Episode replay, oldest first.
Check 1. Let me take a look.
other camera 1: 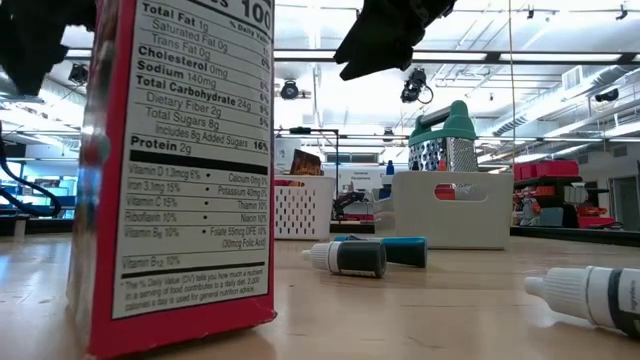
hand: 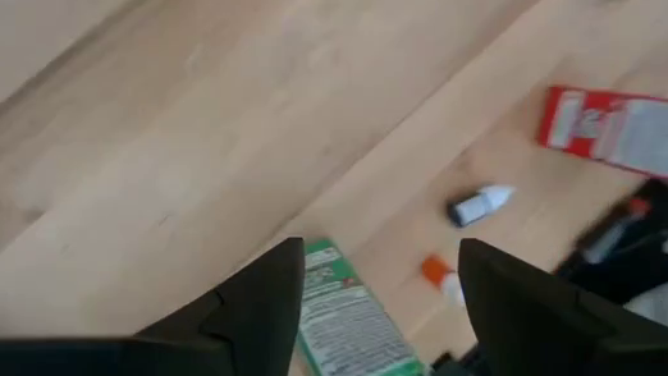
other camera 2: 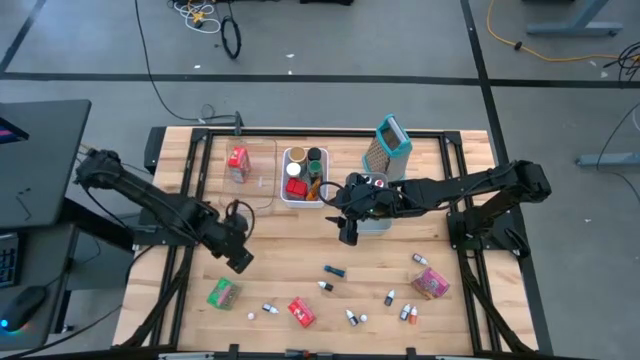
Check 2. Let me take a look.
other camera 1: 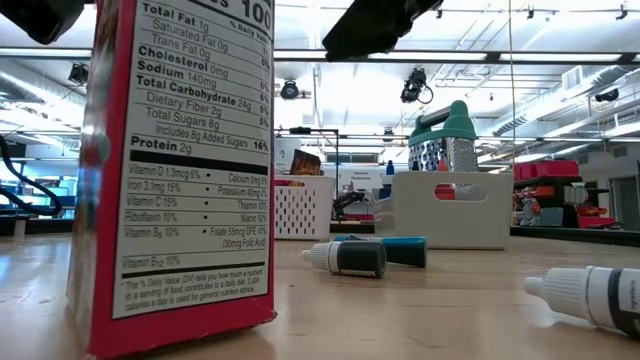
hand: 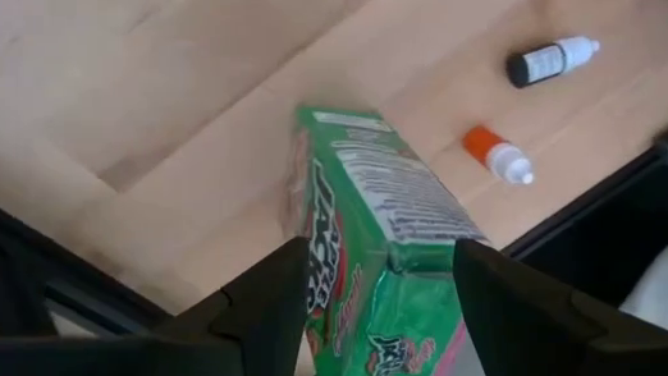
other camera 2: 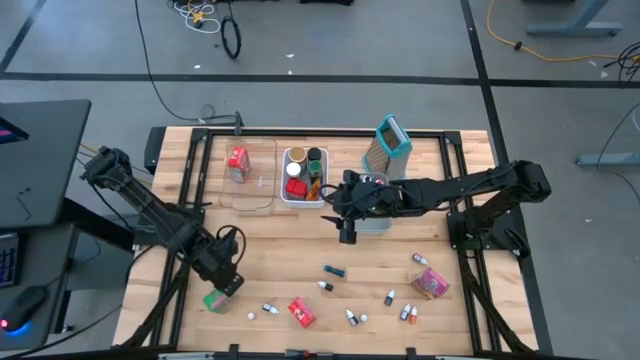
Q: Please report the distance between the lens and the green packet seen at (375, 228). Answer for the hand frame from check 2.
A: 117mm
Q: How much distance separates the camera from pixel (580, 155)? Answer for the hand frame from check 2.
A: 270mm
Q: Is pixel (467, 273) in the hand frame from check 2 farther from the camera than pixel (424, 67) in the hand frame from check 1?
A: no
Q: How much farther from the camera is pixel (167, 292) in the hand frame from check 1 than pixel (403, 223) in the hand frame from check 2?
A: 116mm
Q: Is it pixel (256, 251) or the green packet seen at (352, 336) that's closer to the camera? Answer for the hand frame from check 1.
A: the green packet seen at (352, 336)
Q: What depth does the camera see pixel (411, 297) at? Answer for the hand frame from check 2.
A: 112mm
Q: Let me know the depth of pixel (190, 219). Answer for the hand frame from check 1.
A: 228mm
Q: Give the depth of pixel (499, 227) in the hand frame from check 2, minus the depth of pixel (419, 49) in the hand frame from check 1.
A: 44mm
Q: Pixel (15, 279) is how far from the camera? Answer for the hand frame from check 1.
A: 208mm
